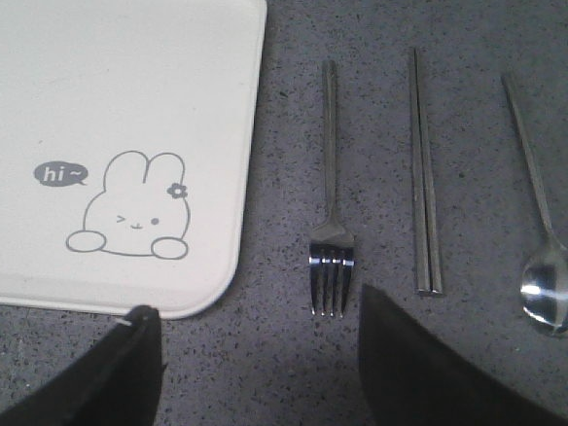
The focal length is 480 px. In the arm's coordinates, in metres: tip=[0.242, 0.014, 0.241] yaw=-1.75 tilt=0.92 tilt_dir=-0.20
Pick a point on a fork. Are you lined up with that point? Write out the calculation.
Fork: at (331, 251)
Going straight down, the gripper lands at: (260, 420)
Error right in the image ≈ 0.041 m
Error up in the image ≈ 0.084 m
Image right, in the arm's axes = (cos(yaw), sin(yaw)) = (cos(-1.75), sin(-1.75)) = (-0.178, -0.984)
Image up, in the arm's axes = (-sin(yaw), cos(yaw)) = (0.984, -0.178)
Move = error right * image right + error up * image up = 0.041 * (-0.178, -0.984) + 0.084 * (0.984, -0.178) = (0.075, -0.055) m
Target = tip + move = (0.242, 0.014) + (0.075, -0.055) = (0.317, -0.041) m
Length of the move = sqrt(0.075^2 + (-0.055)^2) = 0.093 m
Lined up (within 0.02 m)? 0.093 >= 0.02, so no
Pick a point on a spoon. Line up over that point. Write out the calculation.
Spoon: at (545, 272)
Going straight down, the gripper lands at: (260, 420)
Error right in the image ≈ 0.157 m
Error up in the image ≈ 0.072 m
Image right, in the arm's axes = (cos(yaw), sin(yaw)) = (cos(-1.75), sin(-1.75)) = (-0.178, -0.984)
Image up, in the arm's axes = (-sin(yaw), cos(yaw)) = (0.984, -0.178)
Move = error right * image right + error up * image up = 0.157 * (-0.178, -0.984) + 0.072 * (0.984, -0.178) = (0.043, -0.167) m
Target = tip + move = (0.242, 0.014) + (0.043, -0.167) = (0.285, -0.153) m
Length of the move = sqrt(0.043^2 + (-0.167)^2) = 0.172 m
Lined up before moving (within 0.02 m)? 0.172 >= 0.02, so no
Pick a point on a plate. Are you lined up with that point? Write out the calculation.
Plate: at (99, 100)
Going straight down, the gripper lands at: (260, 420)
Error right in the image ≈ -0.103 m
Error up in the image ≈ 0.195 m
Image right, in the arm's axes = (cos(yaw), sin(yaw)) = (cos(-1.75), sin(-1.75)) = (-0.178, -0.984)
Image up, in the arm's axes = (-sin(yaw), cos(yaw)) = (0.984, -0.178)
Move = error right * image right + error up * image up = -0.103 * (-0.178, -0.984) + 0.195 * (0.984, -0.178) = (0.210, 0.067) m
Target = tip + move = (0.242, 0.014) + (0.210, 0.067) = (0.452, 0.081) m
Length of the move = sqrt(0.210^2 + 0.067^2) = 0.220 m
Lined up (within 0.02 m)? 0.220 >= 0.02, so no
